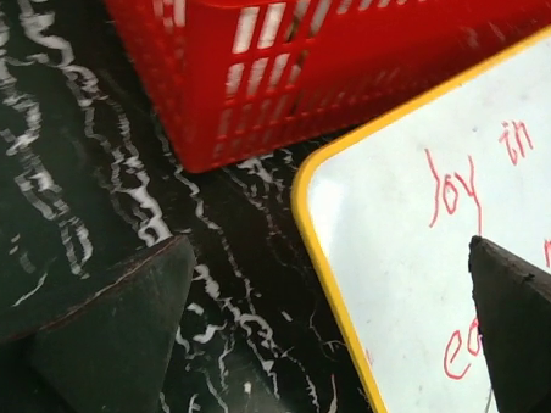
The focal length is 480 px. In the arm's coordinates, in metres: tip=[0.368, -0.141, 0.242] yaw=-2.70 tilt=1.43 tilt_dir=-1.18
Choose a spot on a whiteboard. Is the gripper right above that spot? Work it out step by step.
Whiteboard: pixel (391, 201)
Where the gripper would land: (223, 376)
Gap right in the image: about 0.063 m
Gap up in the image: about 0.070 m
Image right, in the arm's axes = (cos(yaw), sin(yaw)) = (cos(-2.70), sin(-2.70)) = (-0.904, -0.427)
Image up, in the arm's axes = (-sin(yaw), cos(yaw)) = (0.427, -0.904)
Move = gap right * image right + gap up * image up = 0.063 * (-0.904, -0.427) + 0.070 * (0.427, -0.904) = (-0.027, -0.090) m
Goal = tip + move = (0.368, -0.141) + (-0.027, -0.090) = (0.341, -0.231) m
Length of the move = sqrt((-0.027)^2 + (-0.090)^2) = 0.094 m
Lined up (within 0.02 m)? 0.094 >= 0.02, so no
